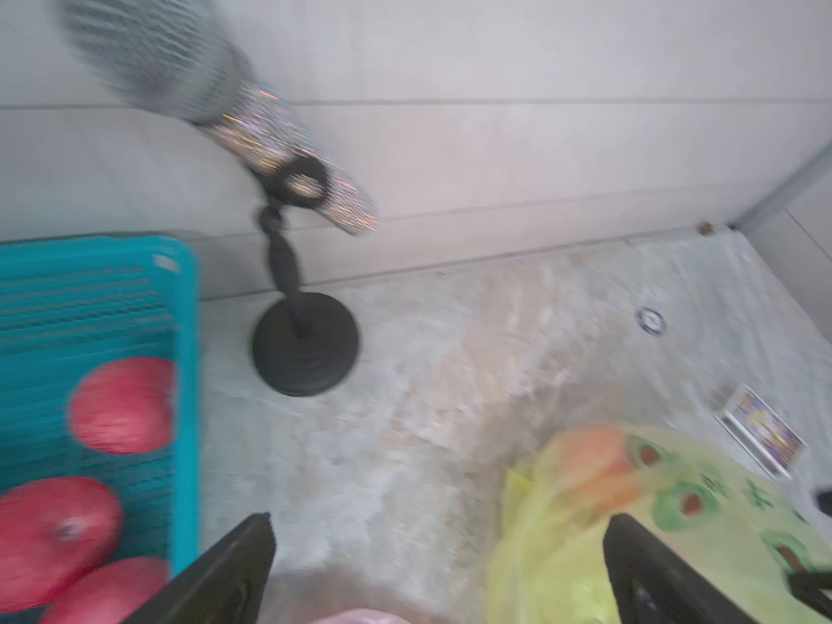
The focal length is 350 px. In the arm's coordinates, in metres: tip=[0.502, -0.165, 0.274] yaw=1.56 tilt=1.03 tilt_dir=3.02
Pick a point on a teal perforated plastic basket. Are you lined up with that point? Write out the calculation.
Teal perforated plastic basket: at (64, 302)
Where the gripper would land if lowered straight down: (391, 543)
Gap right in the picture ≈ -0.287 m
Gap up in the picture ≈ 0.162 m
Picture right, in the arm's axes = (cos(yaw), sin(yaw)) = (cos(1.56), sin(1.56)) = (0.011, 1.000)
Picture up, in the arm's axes = (-sin(yaw), cos(yaw)) = (-1.000, 0.011)
Move = gap right * picture right + gap up * picture up = -0.287 * (0.011, 1.000) + 0.162 * (-1.000, 0.011) = (-0.165, -0.285) m
New position = tip + move = (0.502, -0.165) + (-0.165, -0.285) = (0.337, -0.450) m
Distance to move = sqrt((-0.165)^2 + (-0.285)^2) = 0.329 m
Lined up (within 0.02 m)? 0.329 >= 0.02, so no
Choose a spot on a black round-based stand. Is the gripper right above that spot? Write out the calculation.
Black round-based stand: at (307, 342)
Where the gripper would land if lowered straight down: (391, 543)
Gap right in the picture ≈ -0.100 m
Gap up in the picture ≈ 0.166 m
Picture right, in the arm's axes = (cos(yaw), sin(yaw)) = (cos(1.56), sin(1.56)) = (0.011, 1.000)
Picture up, in the arm's axes = (-sin(yaw), cos(yaw)) = (-1.000, 0.011)
Move = gap right * picture right + gap up * picture up = -0.100 * (0.011, 1.000) + 0.166 * (-1.000, 0.011) = (-0.167, -0.098) m
New position = tip + move = (0.502, -0.165) + (-0.167, -0.098) = (0.335, -0.263) m
Distance to move = sqrt((-0.167)^2 + (-0.098)^2) = 0.194 m
Lined up (within 0.02 m)? 0.194 >= 0.02, so no
